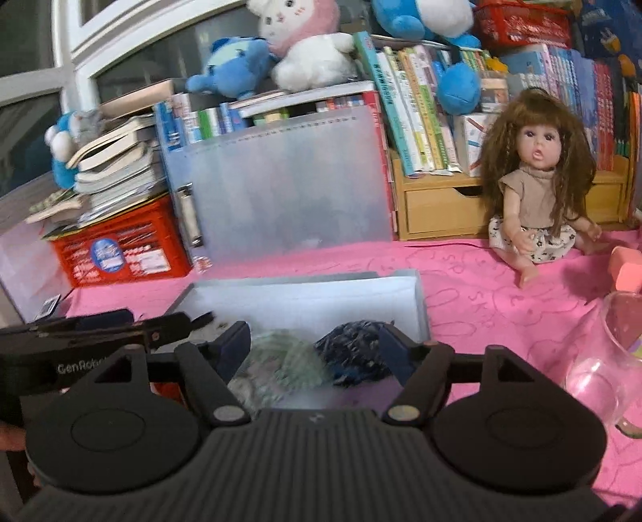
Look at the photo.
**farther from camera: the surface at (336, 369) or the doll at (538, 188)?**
the doll at (538, 188)

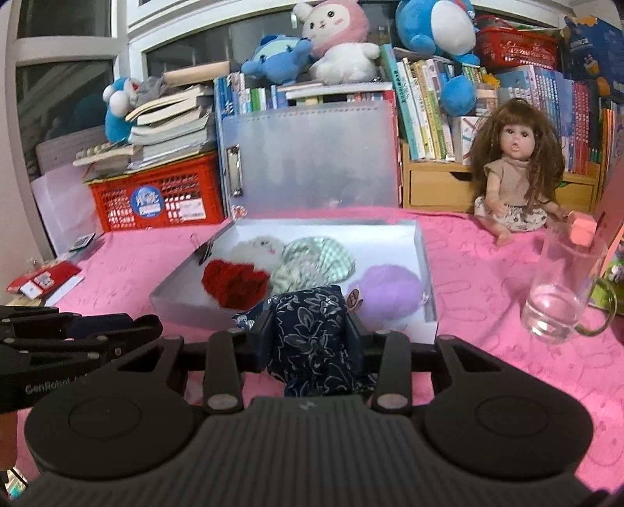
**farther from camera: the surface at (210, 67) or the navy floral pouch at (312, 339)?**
the surface at (210, 67)

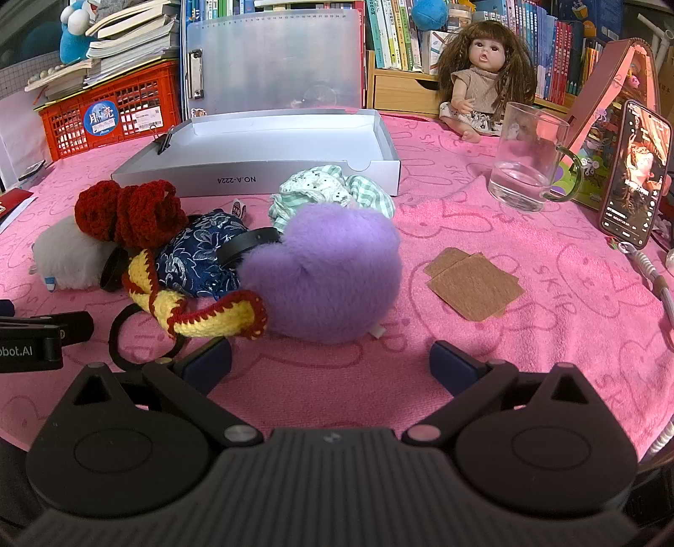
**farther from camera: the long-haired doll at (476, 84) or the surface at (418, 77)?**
the surface at (418, 77)

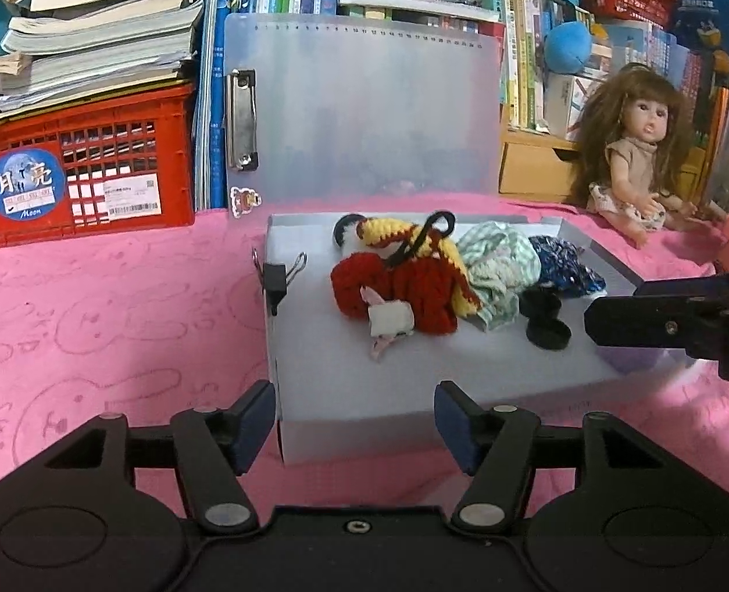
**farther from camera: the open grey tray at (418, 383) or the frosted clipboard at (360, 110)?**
the frosted clipboard

